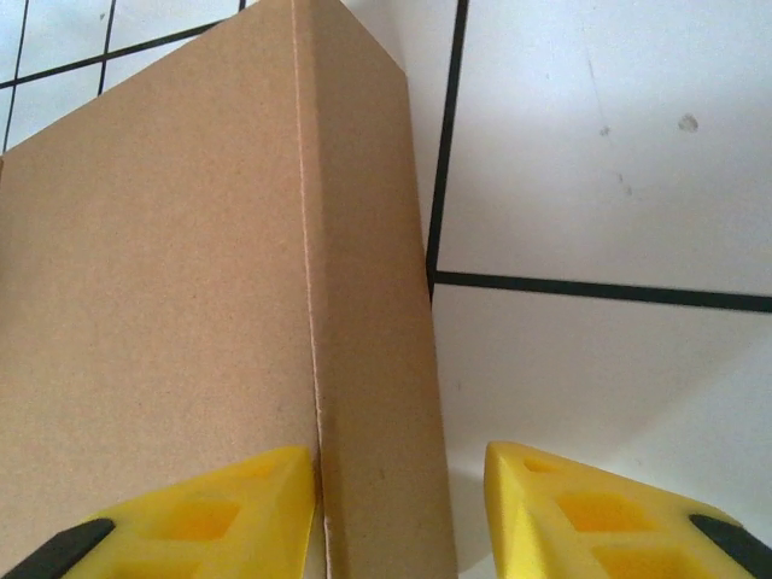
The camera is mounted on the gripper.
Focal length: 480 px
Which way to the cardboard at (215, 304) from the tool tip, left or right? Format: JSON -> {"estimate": "left"}
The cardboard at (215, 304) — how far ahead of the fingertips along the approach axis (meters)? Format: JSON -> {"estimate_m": 0.033}
